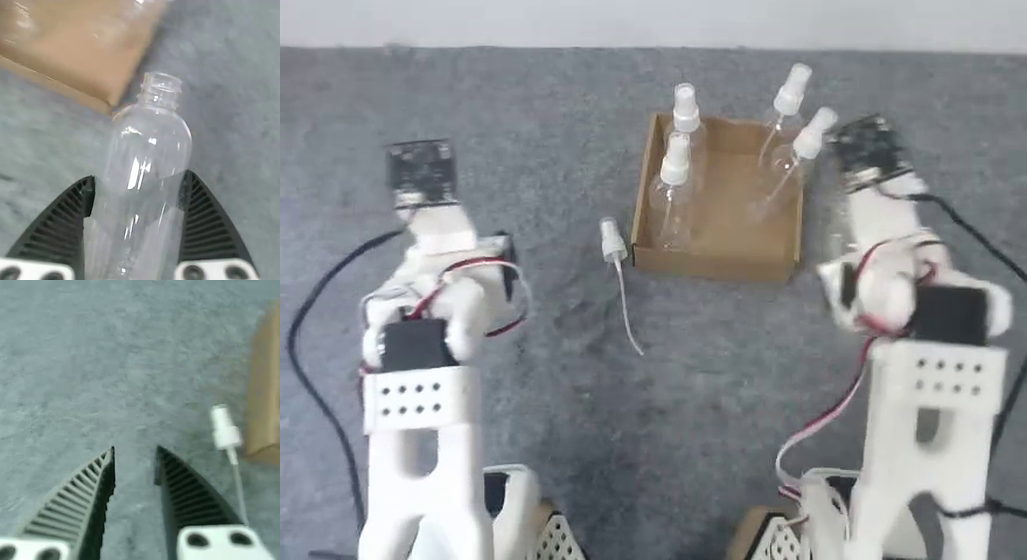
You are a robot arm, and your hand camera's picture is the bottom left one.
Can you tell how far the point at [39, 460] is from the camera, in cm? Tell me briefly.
The camera is separated from the point at [39, 460] by 24.4 centimeters.
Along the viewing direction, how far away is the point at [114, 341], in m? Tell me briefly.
Looking through the camera, the point at [114, 341] is about 0.290 meters away.
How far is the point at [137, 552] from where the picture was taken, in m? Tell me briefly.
The depth of the point at [137, 552] is 0.216 meters.
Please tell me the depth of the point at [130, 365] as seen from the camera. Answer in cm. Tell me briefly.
The range from the camera to the point at [130, 365] is 27.9 centimeters.
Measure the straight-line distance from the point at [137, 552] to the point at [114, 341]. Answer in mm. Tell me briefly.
The distance of the point at [137, 552] from the point at [114, 341] is about 210 millimeters.
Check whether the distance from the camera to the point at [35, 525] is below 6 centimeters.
no
